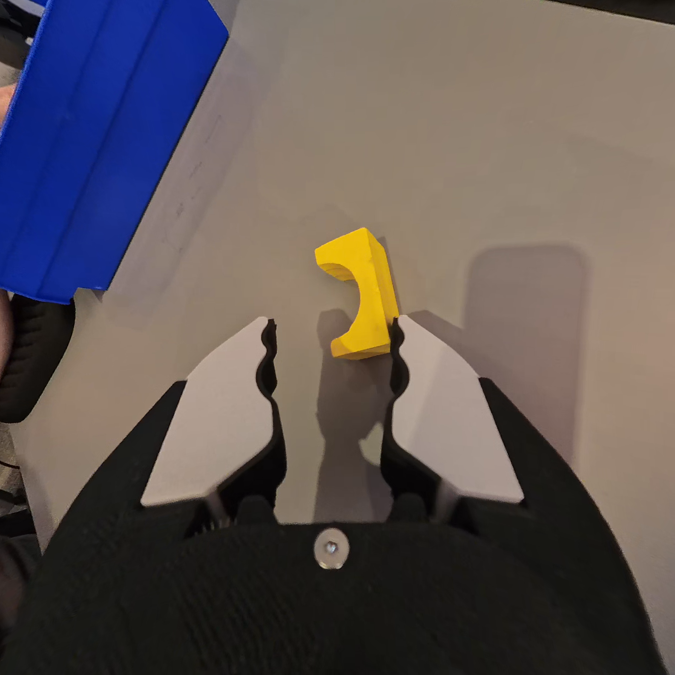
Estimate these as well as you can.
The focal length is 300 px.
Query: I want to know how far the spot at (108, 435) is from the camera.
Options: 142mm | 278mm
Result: 278mm
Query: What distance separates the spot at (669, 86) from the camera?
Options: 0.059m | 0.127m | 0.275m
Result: 0.127m
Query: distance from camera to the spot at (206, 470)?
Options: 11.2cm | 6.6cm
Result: 6.6cm
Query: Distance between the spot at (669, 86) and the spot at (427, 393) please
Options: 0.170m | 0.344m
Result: 0.170m
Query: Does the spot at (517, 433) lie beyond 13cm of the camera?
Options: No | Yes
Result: No
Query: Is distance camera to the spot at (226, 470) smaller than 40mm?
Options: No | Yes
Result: No
